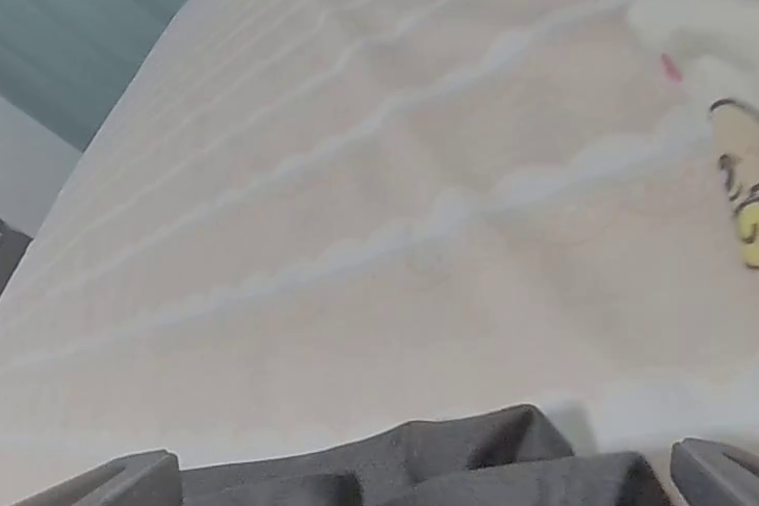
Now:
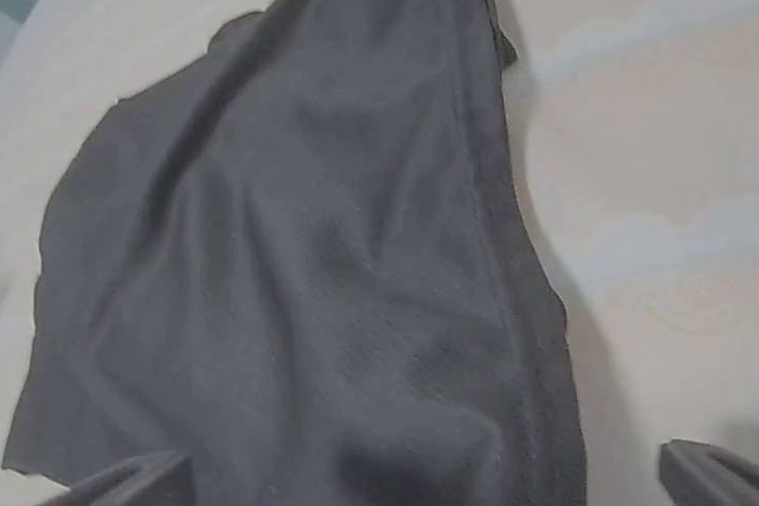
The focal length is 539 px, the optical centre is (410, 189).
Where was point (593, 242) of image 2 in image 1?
out of view
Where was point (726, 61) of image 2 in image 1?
out of view
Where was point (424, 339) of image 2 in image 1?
out of view
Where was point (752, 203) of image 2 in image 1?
out of view
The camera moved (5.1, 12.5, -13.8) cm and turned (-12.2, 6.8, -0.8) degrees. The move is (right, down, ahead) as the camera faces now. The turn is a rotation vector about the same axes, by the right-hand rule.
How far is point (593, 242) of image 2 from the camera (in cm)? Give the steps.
Same point in image 1: out of view, so can't triangulate
Estimated depth ≈ 14.6 cm
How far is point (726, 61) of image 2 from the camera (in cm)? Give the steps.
Same point in image 1: out of view, so can't triangulate
Estimated depth ≈ 14.6 cm
